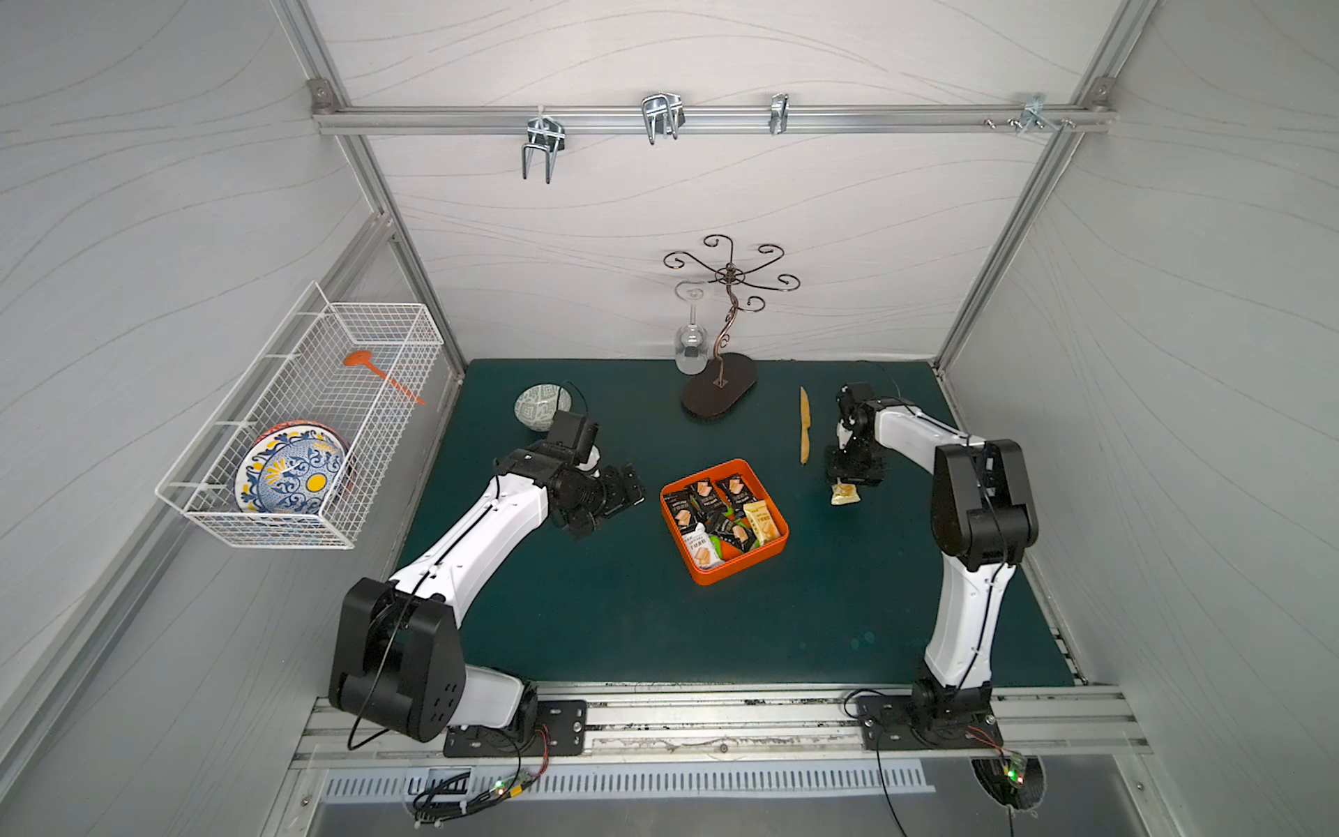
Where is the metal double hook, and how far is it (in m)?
(545, 132), 0.800 m
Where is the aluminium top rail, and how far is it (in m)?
(327, 121), 0.791 m
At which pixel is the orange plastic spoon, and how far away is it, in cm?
(358, 359), 79.2 cm
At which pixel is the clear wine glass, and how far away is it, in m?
(690, 347), 0.994 m
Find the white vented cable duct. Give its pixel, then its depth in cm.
(372, 783), 71.0 cm
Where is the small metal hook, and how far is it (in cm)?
(777, 121), 79.4 cm
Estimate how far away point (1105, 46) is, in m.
0.766
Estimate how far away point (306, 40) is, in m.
0.737
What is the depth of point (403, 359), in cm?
71.7
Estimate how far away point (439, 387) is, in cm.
121.9
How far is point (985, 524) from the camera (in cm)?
56.0
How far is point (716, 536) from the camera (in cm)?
92.1
